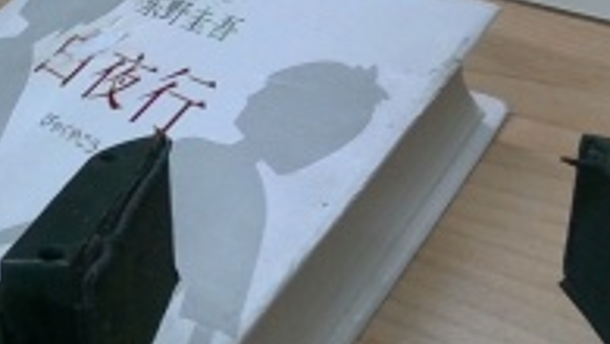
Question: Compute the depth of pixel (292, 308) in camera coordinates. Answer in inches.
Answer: Roughly 6.0 inches.

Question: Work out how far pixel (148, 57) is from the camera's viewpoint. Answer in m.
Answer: Depth: 0.176 metres.

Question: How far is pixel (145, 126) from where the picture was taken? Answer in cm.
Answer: Around 15.9 centimetres.

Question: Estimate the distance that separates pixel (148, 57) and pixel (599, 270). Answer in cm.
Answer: About 12.4 centimetres, straight-line.

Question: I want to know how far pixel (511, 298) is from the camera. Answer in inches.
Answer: Approximately 6.2 inches.

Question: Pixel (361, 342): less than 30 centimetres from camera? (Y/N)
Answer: Y.

